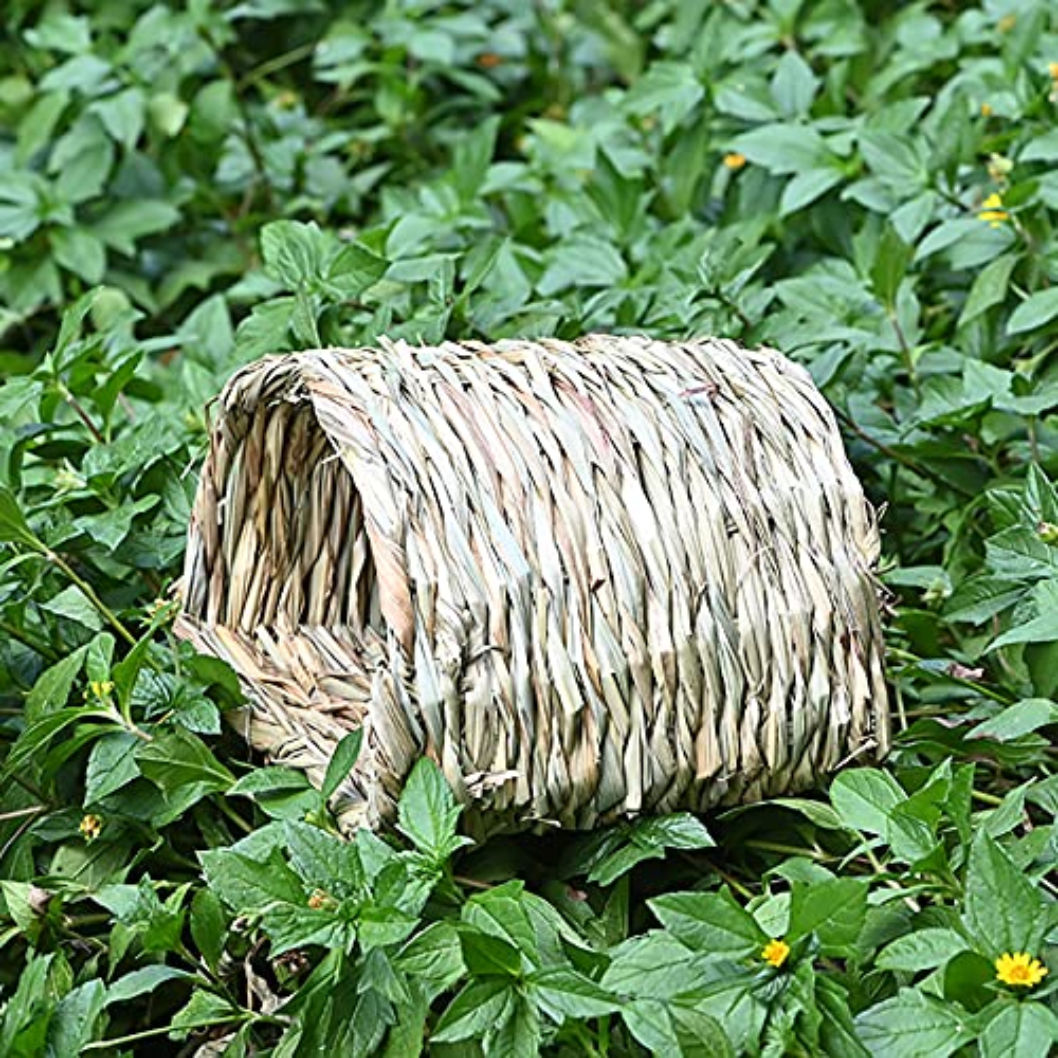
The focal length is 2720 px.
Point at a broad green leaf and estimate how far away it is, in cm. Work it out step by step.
Position in the image: (709, 923)
Opposite edges: (648, 902), (764, 942)
Apparent span = √((764 − 648)² + (942 − 902)²) = 123 px
Physical span ≈ 4.4 cm
Distance = focal length × physical span ÷ apparent span = 2720 × 4.4 ÷ 123 = 97.3 cm
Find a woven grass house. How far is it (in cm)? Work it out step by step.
Position in the image: (540, 572)
Opposite edges: (191, 534), (877, 610)
Apparent span = √((877 − 191)² + (610 − 534)²) = 690 px
Physical span ≈ 27.2 cm
Distance = focal length × physical span ÷ apparent span = 2720 × 27.2 ÷ 690 = 107.2 cm
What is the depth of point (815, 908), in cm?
95.9
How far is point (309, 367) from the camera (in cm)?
109.4
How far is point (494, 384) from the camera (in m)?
1.096
